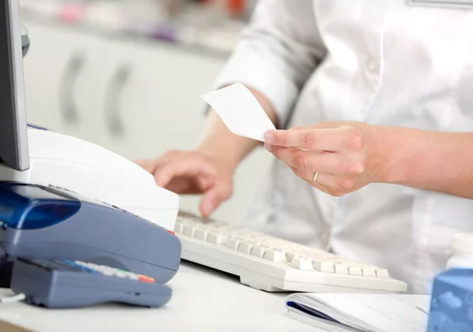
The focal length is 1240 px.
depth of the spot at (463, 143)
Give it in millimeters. 1702 mm
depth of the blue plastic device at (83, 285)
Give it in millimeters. 1359 mm
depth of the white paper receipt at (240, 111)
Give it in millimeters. 1549 mm
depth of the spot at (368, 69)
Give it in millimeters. 1931 mm
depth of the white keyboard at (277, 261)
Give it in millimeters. 1626 mm
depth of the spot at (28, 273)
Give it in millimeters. 1355 mm
